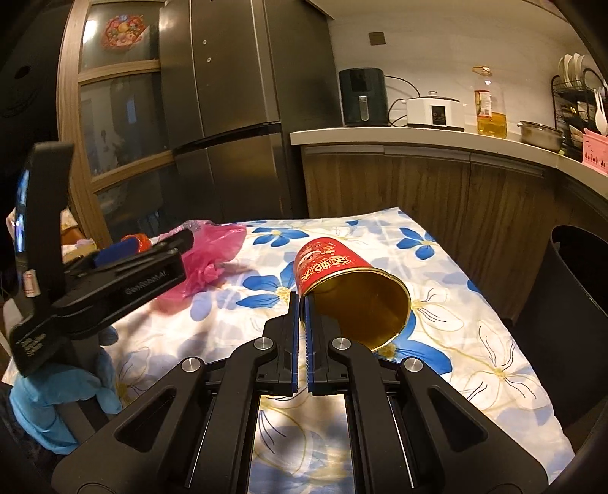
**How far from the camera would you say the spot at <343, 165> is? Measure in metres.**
The camera is 0.790 metres from the spot at <343, 165>.

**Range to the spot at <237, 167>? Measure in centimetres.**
Approximately 86.4 centimetres.

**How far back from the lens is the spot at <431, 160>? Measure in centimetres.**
Roughly 61.9 centimetres.

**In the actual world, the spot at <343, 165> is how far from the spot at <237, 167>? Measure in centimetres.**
They're about 41.1 centimetres apart.

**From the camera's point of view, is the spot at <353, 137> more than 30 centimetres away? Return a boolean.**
True

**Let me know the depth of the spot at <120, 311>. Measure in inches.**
About 3.4 inches.

